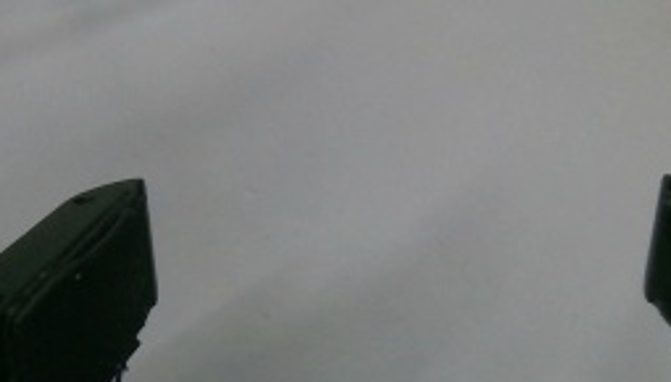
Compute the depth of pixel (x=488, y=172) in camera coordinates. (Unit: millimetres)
159mm.
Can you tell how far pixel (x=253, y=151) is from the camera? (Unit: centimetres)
15.7cm.
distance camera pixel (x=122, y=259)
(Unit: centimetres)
8.1cm.
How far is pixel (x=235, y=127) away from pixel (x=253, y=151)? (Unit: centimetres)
1.0cm.
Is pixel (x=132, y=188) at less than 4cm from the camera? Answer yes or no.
No.
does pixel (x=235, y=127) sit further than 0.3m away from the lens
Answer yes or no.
No.
